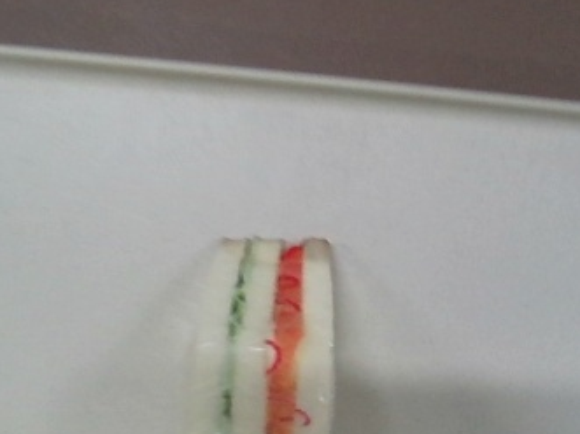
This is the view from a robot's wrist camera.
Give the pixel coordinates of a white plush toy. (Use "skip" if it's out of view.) skip
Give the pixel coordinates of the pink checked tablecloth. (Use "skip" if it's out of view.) skip
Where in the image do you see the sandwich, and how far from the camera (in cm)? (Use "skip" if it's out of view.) 253,413, 22.1 cm
